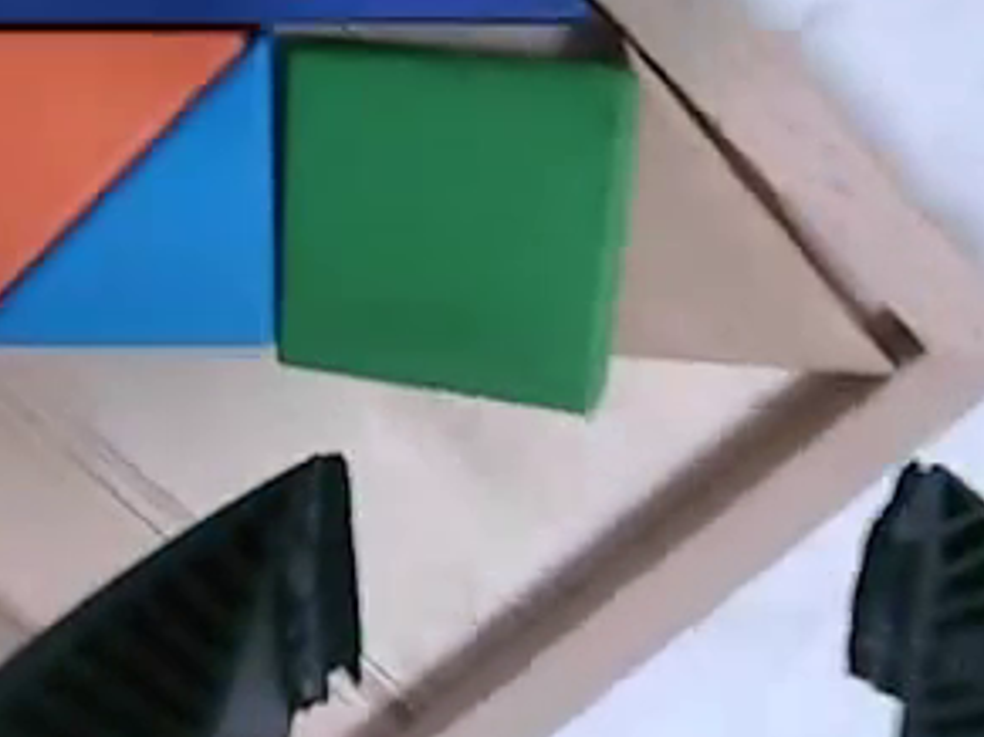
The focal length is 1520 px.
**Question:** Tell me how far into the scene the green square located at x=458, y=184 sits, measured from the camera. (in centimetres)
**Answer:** 16.1

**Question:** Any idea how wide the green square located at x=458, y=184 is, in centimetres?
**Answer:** 3.7

